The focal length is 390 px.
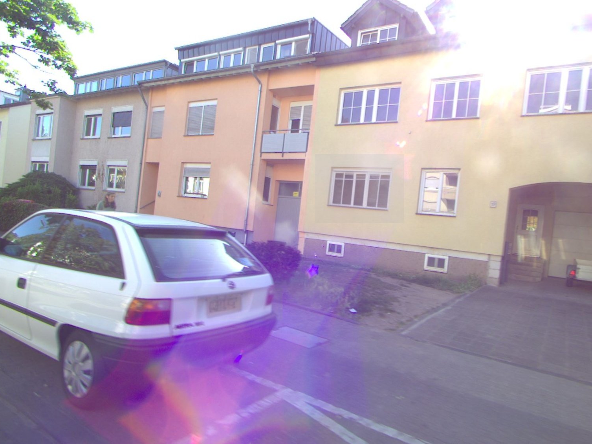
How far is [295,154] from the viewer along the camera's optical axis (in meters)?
17.2

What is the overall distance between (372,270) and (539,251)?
26.9 ft

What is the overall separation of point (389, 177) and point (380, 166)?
0.50 metres

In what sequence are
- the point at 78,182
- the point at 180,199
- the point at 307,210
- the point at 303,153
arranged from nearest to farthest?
the point at 307,210
the point at 303,153
the point at 180,199
the point at 78,182

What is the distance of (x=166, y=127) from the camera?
2142 centimetres

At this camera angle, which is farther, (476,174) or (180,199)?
(180,199)

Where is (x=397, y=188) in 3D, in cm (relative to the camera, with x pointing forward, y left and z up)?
(1349, -361, 113)

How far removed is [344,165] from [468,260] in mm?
5661

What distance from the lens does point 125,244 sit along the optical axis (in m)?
3.05

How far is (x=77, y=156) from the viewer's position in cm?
2685

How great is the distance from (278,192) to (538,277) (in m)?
11.5

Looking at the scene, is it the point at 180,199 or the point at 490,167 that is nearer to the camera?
the point at 490,167

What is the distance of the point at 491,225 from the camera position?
11.6m

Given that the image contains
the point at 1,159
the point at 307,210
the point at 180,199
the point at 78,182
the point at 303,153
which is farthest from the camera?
the point at 1,159

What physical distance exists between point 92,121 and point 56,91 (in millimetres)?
18904

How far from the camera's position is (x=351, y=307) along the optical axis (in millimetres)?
6931

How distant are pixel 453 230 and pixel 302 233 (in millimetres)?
6088

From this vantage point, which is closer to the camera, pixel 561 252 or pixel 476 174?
pixel 476 174

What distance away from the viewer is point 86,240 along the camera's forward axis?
3.50 m

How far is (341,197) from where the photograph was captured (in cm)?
1723

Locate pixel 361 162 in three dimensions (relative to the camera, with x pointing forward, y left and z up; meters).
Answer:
(14.43, -2.49, 2.14)

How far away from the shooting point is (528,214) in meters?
18.4

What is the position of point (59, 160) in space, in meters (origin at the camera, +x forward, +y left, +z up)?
(26.74, 15.22, 3.77)
